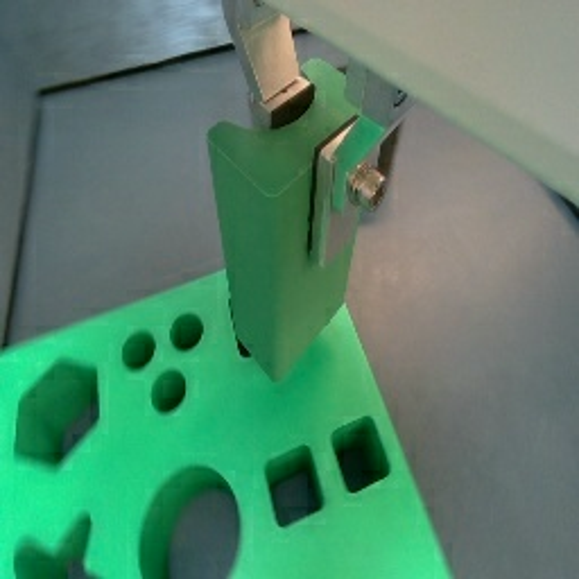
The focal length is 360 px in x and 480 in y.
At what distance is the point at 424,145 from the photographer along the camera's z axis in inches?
14.94

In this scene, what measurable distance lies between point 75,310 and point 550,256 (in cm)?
41.8

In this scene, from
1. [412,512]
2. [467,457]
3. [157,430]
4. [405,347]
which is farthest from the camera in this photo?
[405,347]

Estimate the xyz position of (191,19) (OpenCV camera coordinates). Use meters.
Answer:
(-0.118, -0.263, 0.451)

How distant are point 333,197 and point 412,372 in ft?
0.593

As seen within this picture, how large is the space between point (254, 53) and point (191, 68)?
15.06 inches

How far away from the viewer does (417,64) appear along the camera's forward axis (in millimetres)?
66

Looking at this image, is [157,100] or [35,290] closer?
[35,290]

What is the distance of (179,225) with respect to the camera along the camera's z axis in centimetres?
34.0

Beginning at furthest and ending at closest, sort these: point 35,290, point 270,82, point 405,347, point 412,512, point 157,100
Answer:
point 157,100
point 35,290
point 405,347
point 412,512
point 270,82

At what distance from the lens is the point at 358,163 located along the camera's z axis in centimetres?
11.6

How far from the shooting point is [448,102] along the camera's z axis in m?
0.065

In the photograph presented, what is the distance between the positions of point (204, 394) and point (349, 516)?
9.7 cm

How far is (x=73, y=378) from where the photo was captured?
0.237 metres

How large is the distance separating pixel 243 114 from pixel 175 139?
3.16 inches

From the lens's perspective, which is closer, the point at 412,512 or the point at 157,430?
the point at 412,512

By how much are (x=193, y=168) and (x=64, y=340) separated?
0.193 metres

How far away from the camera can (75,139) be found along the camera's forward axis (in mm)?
399

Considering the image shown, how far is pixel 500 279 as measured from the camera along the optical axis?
304 millimetres

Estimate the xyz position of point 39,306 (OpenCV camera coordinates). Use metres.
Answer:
(-0.211, 0.009, 0.304)

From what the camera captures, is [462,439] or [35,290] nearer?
[462,439]

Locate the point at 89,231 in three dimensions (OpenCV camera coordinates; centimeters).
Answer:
(-18.6, -4.4, 33.9)

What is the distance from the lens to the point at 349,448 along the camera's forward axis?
23.4 cm
